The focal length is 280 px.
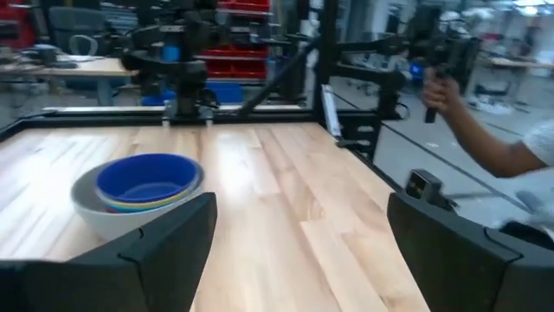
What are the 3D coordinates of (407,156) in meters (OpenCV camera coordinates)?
(1.227, -0.021, 2.678)

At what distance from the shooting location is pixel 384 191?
501 mm

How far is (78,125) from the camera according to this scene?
68.7 centimetres

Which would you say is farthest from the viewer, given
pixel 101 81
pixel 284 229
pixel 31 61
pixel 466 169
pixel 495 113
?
pixel 495 113

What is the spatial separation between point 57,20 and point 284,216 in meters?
3.185

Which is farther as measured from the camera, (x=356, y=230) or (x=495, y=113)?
(x=495, y=113)

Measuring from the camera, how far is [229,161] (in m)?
0.573

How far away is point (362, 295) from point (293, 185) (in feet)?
0.755

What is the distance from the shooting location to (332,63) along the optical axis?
783mm

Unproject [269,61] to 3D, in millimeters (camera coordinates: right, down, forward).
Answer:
(-132, -1327, 3814)

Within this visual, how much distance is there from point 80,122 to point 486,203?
93.64 inches

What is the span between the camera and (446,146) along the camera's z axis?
9.811ft

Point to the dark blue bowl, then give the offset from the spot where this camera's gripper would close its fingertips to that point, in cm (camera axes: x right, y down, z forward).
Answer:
[148, 177], offset (-20.4, 0.8, 30.3)

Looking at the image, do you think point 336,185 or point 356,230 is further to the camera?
point 336,185

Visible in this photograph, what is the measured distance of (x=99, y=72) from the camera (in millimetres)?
1846

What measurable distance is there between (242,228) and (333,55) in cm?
57.7

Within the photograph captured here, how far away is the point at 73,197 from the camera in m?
0.322

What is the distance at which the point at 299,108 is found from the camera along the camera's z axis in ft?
2.891
